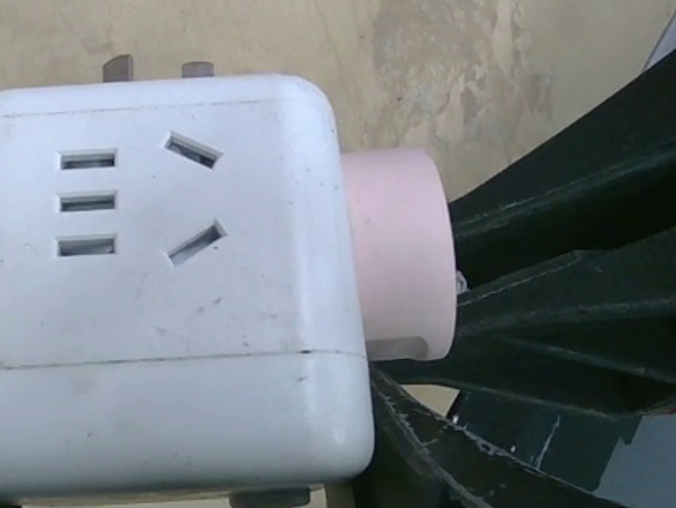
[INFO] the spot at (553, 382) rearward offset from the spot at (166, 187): 8 cm
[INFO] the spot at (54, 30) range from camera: 27 cm
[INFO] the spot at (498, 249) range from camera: 15 cm
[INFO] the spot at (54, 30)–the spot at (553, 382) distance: 23 cm
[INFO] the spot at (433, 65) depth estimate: 41 cm
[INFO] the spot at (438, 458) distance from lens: 9 cm
